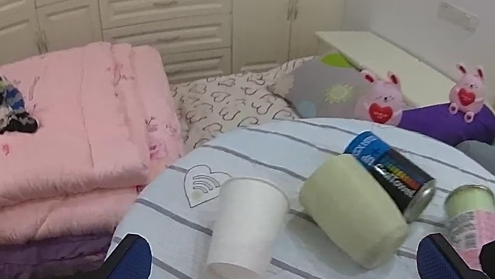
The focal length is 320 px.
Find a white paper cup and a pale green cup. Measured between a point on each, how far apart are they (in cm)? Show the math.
White paper cup: at (245, 230), depth ≈ 26.9 cm
Pale green cup: at (353, 210), depth ≈ 29.6 cm
Gap across the image ≈ 10.0 cm
Depth gap = 29.6 - 26.9 = 2.7 cm
Distance = sqrt(gap across the image^2 + depth gap^2) = sqrt(10.0^2 + 2.7^2) = 10.4 cm
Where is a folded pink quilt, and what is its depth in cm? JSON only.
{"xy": [38, 155], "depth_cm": 61.8}
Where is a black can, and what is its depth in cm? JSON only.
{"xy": [393, 174], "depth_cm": 34.3}
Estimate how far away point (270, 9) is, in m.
1.898
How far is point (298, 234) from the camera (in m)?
0.335
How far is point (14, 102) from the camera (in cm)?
78.7
